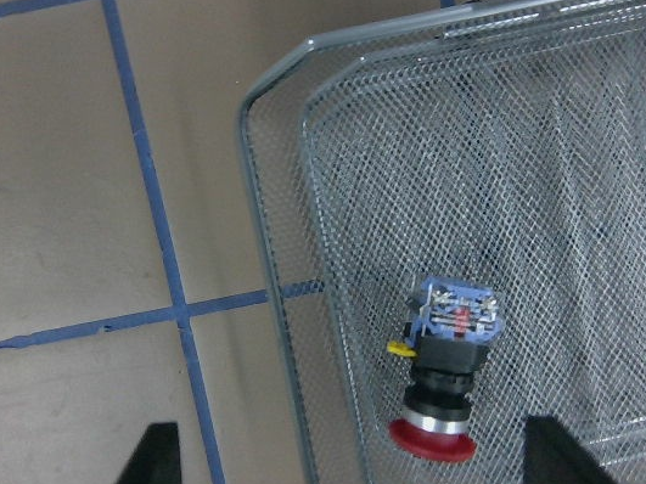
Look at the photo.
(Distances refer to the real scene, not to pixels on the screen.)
The segment joining pixel column 139, row 476 and pixel column 275, row 347 has a length of 31.0 cm.
Of pixel column 359, row 34 and pixel column 336, row 121, nearest the camera position is pixel column 359, row 34.
The picture puts pixel column 448, row 209 at a depth of 40.1 cm.
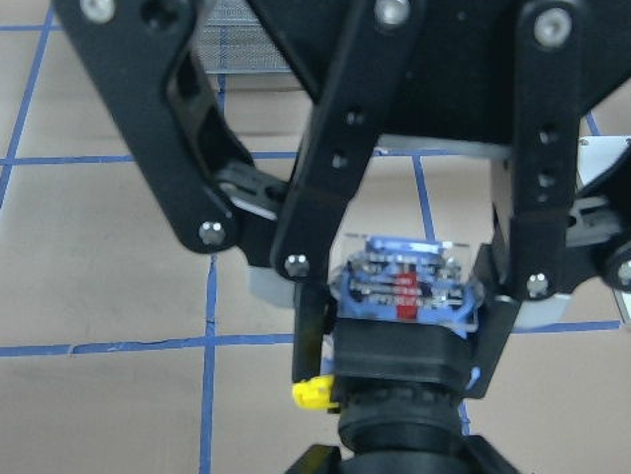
The segment joining pixel column 164, row 414 and pixel column 322, row 390 has a length of 46.0 cm.
Of pixel column 471, row 222 and pixel column 546, row 190, nearest the camera position is pixel column 546, row 190.
The picture puts pixel column 248, row 361 at a depth of 60.9 cm.
